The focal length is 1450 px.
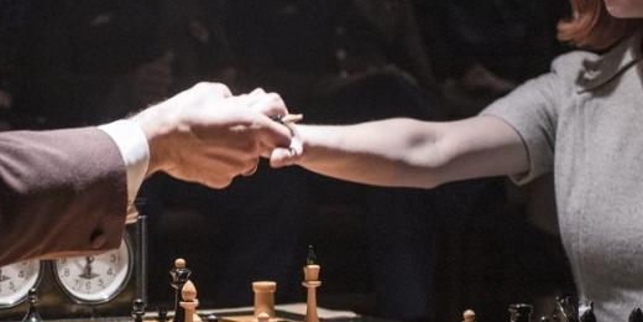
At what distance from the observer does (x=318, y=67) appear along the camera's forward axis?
5.48 metres

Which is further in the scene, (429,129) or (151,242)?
(151,242)

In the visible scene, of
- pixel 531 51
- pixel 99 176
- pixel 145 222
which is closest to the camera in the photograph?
pixel 99 176

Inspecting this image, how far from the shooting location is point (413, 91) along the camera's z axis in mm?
5638

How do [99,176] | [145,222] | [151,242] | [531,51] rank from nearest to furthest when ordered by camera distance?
[99,176], [145,222], [151,242], [531,51]

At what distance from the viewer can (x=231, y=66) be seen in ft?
17.4

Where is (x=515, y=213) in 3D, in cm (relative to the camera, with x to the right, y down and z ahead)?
(73, 20, 567)

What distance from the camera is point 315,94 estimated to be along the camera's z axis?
5.44 metres

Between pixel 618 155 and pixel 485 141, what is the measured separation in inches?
9.7

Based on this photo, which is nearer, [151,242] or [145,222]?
[145,222]

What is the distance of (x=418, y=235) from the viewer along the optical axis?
541cm

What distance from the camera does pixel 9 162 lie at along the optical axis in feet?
5.70

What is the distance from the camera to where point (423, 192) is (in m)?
5.50

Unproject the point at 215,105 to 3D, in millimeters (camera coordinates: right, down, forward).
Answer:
(-151, -79, 2085)

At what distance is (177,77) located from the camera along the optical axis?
17.1ft

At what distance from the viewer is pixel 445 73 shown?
18.9ft

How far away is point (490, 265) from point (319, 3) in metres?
1.19

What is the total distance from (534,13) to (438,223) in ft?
3.38

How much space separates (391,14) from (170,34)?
0.97 m

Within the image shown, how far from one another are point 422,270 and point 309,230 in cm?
45

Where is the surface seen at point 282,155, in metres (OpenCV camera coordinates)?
(-0.06, -0.01, 2.40)

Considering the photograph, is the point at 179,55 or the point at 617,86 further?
the point at 179,55

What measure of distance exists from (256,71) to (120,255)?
8.66 ft
